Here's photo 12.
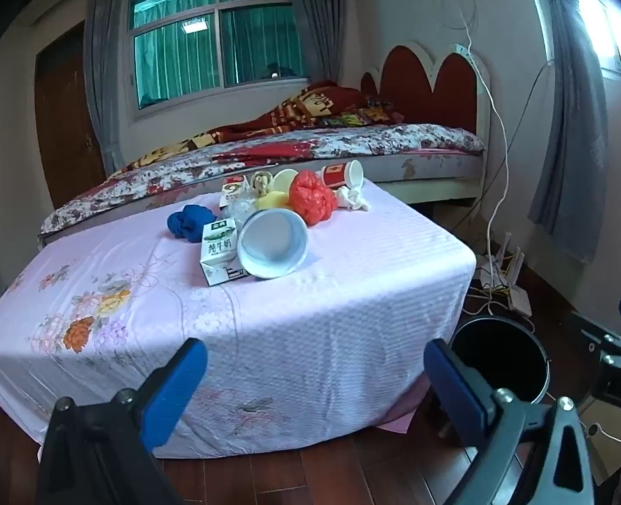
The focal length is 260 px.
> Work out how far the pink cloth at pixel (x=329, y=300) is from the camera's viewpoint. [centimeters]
27.9 centimeters
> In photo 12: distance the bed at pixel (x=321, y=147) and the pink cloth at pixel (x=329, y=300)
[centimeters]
64.2 centimeters
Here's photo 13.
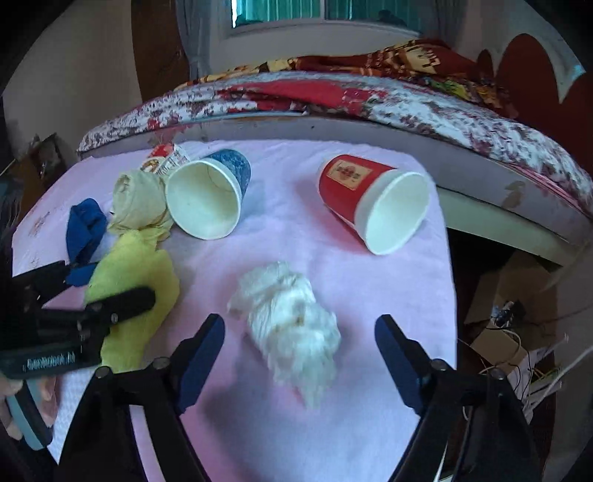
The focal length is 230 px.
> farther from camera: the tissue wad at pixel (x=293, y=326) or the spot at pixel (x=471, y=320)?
the spot at pixel (x=471, y=320)
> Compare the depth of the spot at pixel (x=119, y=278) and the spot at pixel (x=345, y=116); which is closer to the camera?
the spot at pixel (x=119, y=278)
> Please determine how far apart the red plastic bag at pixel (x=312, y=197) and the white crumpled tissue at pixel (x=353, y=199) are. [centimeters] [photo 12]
10.7 centimeters
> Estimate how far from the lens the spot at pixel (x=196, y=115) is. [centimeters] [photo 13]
40.5 centimeters
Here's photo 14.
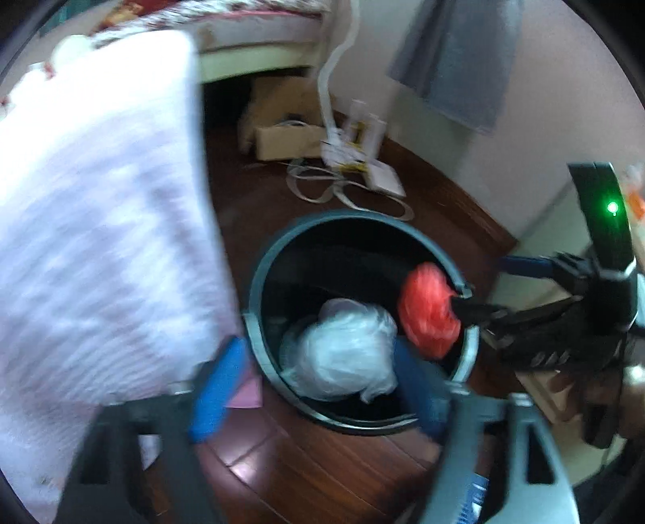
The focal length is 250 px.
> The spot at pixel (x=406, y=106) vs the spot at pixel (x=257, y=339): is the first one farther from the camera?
yes
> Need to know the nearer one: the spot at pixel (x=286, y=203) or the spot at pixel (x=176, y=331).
the spot at pixel (x=176, y=331)
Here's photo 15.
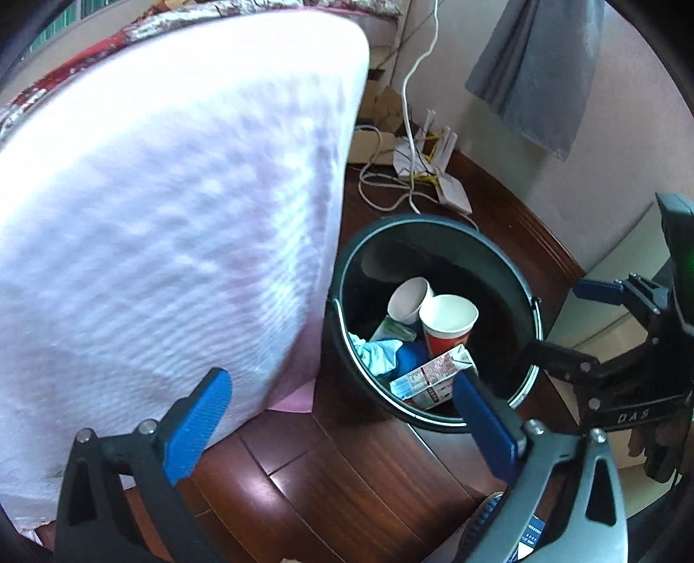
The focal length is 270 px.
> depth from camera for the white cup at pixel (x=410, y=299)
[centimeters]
36.7 centimeters
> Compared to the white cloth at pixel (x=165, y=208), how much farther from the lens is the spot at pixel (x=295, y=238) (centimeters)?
5.7 centimeters
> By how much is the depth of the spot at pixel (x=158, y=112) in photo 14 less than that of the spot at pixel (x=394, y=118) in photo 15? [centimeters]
61.7 centimeters
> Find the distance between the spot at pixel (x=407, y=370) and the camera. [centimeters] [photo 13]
7.3 centimeters
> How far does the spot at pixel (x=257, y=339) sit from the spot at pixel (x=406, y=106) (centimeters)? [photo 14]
81.8 centimeters
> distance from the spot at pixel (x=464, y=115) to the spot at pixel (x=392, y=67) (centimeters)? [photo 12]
77.5 centimeters
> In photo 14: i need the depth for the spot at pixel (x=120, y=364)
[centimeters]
10.8 centimeters
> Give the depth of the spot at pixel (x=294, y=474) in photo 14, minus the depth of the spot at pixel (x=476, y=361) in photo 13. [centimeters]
-14.2 centimeters
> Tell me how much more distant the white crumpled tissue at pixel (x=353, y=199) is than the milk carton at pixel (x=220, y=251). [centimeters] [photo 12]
15.4 centimeters
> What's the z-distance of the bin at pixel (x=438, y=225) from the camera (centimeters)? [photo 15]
29.3 centimeters
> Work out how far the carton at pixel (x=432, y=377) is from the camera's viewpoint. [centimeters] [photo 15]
30.2 centimeters
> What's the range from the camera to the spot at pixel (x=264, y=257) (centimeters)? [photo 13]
17.9 centimeters
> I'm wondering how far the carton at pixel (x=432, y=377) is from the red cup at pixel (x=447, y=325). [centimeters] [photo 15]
6.7 centimeters
